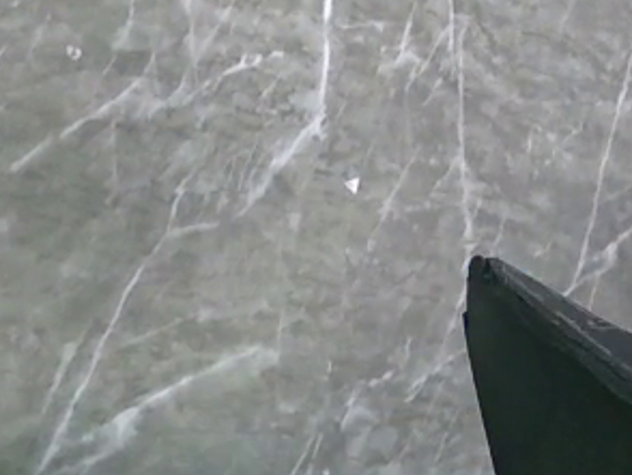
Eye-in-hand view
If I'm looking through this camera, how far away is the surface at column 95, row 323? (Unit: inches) 15.5 inches.
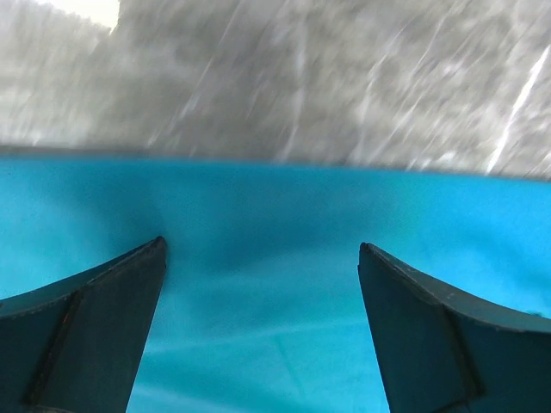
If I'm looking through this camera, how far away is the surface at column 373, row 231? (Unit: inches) 7.1 inches.
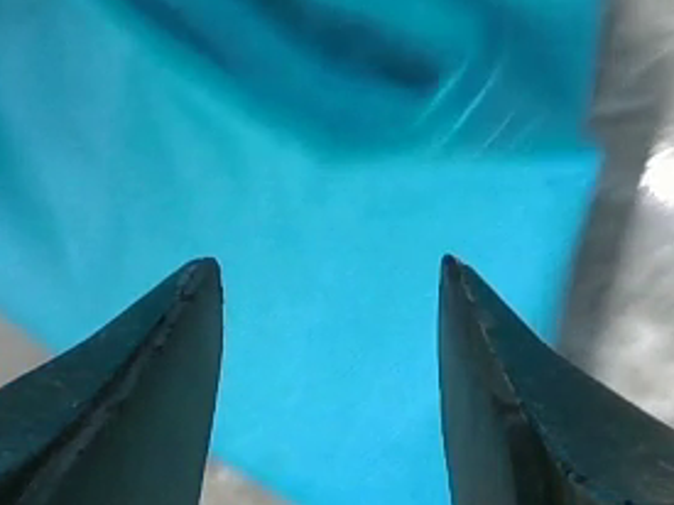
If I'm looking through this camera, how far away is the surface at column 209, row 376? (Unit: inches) 5.6 inches.
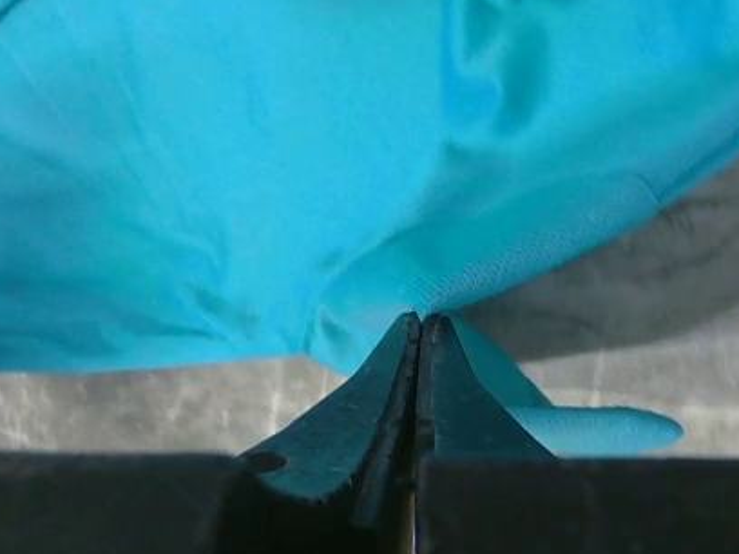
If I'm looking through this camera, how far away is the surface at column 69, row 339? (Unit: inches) 17.2 inches.
